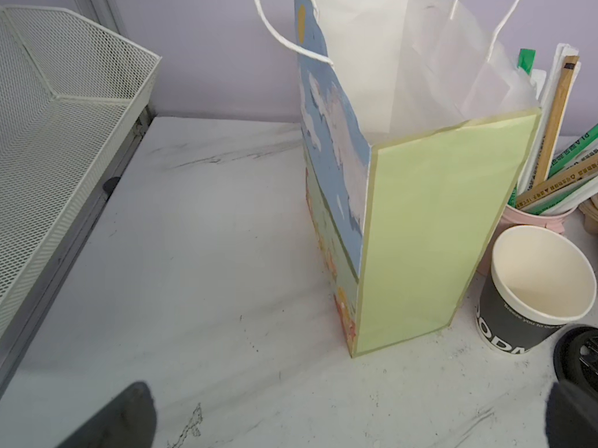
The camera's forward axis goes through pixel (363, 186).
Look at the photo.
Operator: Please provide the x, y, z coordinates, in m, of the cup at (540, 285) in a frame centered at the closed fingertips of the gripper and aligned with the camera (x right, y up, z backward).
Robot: (0.182, -0.041, -0.286)
